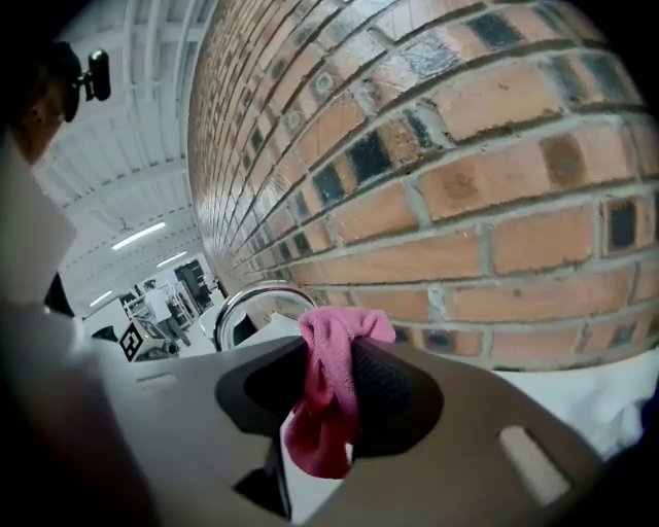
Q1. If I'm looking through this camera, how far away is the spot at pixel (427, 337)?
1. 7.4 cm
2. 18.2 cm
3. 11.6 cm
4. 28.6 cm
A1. 2.

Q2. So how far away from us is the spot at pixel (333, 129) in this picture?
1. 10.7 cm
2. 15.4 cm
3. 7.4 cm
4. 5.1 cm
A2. 2.

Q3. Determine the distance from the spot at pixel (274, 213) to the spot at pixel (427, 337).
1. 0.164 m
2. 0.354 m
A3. 2.

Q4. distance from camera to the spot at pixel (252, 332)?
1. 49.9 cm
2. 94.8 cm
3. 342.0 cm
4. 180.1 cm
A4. 4.

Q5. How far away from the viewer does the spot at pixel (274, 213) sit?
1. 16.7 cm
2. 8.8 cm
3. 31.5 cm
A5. 3.

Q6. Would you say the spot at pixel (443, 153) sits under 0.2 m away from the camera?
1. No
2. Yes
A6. 2.

